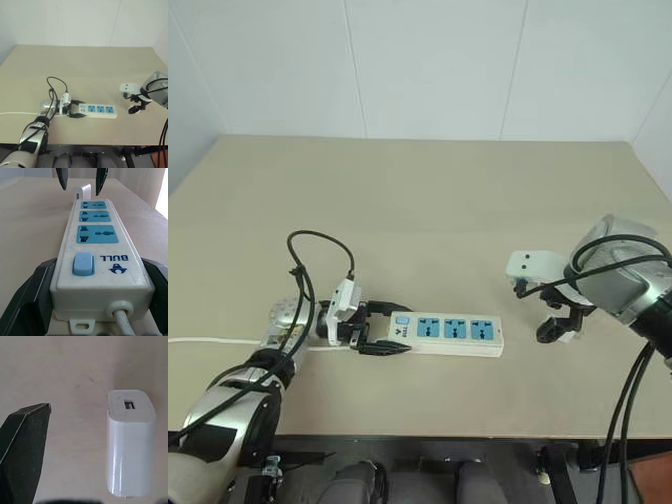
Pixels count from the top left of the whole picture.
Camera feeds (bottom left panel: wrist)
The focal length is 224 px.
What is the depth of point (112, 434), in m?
0.10
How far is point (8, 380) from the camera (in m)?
0.12
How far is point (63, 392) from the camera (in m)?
0.13
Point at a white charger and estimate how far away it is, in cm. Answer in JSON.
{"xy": [131, 439], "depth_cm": 10.4}
